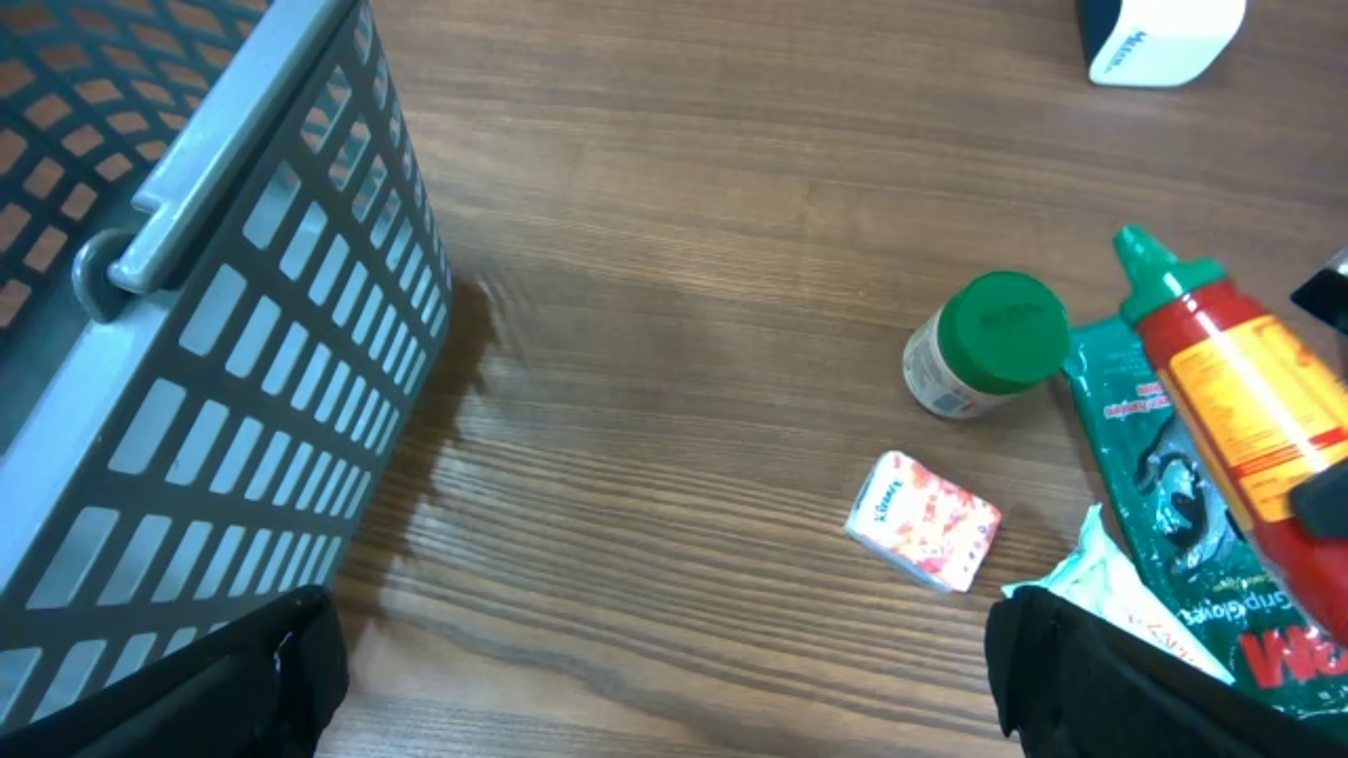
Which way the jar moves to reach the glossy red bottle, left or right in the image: right.
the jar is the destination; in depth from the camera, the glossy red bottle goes farther
